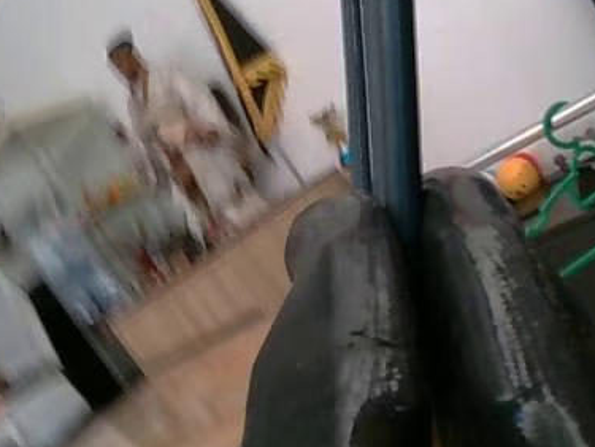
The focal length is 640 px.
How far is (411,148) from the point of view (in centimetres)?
8.7

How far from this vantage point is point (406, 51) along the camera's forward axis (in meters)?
0.084

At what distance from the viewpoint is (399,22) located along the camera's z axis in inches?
3.26

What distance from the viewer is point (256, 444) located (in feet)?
0.229

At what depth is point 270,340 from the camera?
0.237 ft
